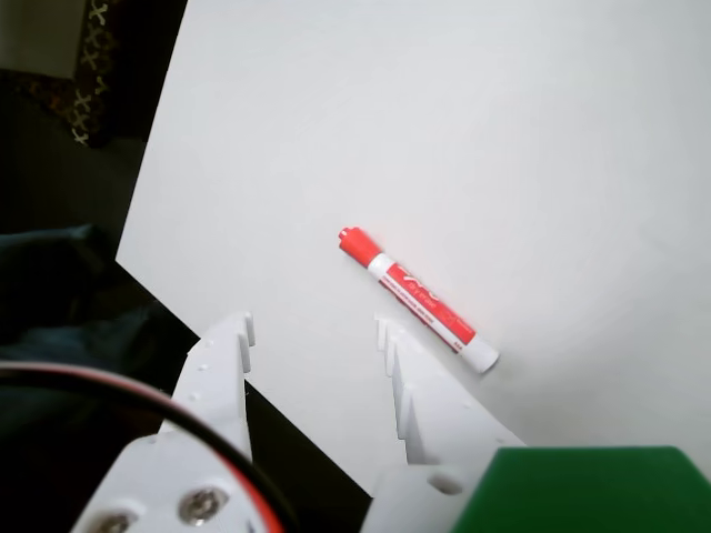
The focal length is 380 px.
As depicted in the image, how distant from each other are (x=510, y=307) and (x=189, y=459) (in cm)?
19.5

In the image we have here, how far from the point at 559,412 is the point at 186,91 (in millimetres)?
340

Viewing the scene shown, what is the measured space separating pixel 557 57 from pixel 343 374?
234mm

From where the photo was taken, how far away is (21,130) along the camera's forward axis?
4.814 ft

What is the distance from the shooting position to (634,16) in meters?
0.17

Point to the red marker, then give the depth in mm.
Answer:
(420, 300), 232 mm

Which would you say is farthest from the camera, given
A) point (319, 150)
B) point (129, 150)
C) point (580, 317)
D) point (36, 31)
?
point (129, 150)

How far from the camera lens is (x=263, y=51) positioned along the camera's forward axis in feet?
0.85

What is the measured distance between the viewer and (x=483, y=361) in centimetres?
22.3

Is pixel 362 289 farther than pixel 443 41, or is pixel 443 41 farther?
pixel 362 289

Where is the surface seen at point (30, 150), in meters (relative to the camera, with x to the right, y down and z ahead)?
(-1.238, -0.466, 1.464)

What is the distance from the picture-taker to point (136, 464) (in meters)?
0.07

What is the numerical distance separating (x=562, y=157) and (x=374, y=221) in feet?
0.36

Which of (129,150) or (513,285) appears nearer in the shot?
(513,285)

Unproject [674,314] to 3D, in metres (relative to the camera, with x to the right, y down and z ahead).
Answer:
(0.159, 0.021, 0.189)

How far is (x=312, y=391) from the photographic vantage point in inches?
12.01

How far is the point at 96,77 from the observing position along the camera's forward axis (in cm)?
56.8

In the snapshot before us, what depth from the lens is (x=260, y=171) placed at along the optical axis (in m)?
0.28
